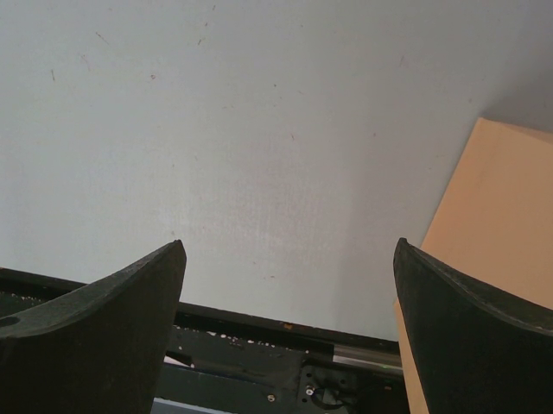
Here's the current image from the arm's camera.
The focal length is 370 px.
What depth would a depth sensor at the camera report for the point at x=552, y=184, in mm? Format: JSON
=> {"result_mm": 200}
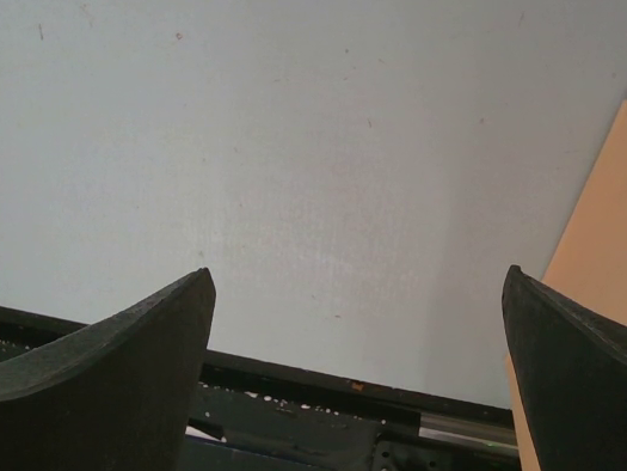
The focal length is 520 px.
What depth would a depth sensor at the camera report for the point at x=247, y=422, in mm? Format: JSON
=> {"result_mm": 464}
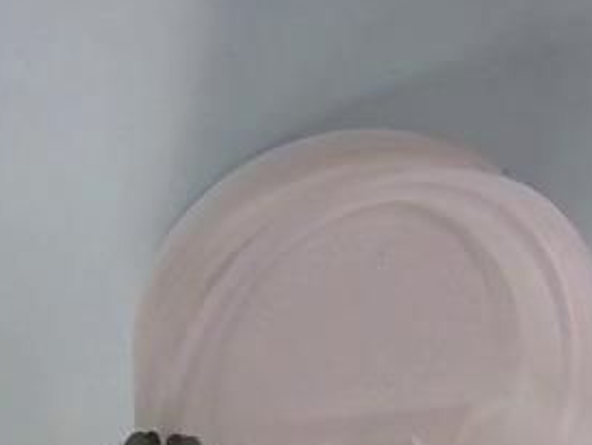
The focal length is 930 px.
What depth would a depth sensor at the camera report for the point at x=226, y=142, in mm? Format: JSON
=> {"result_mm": 195}
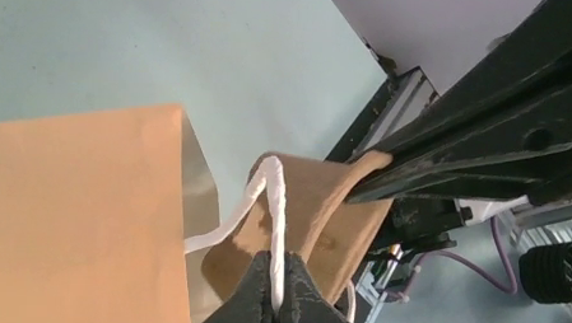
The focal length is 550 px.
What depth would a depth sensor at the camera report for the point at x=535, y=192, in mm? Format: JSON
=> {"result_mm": 229}
